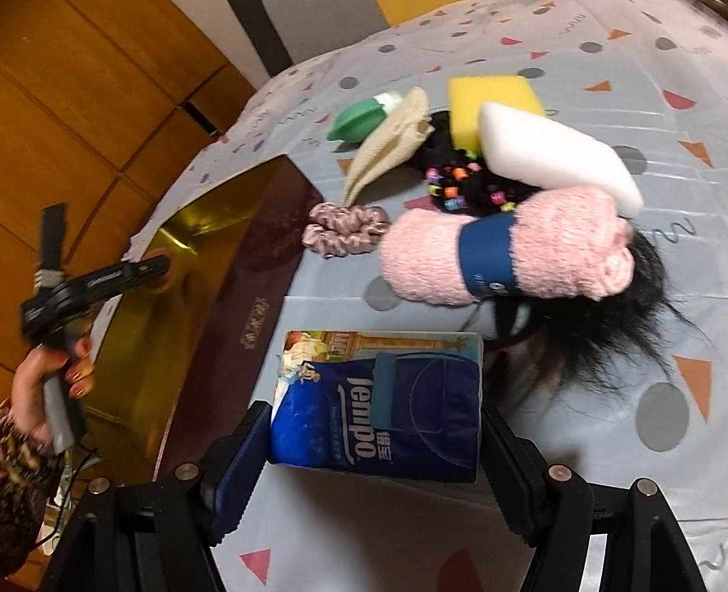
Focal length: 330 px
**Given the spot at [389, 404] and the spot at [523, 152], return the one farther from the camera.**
The spot at [523, 152]

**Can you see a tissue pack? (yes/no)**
Yes

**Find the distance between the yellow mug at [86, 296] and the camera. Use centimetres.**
No yellow mug in this image

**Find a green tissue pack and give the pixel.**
Not in view

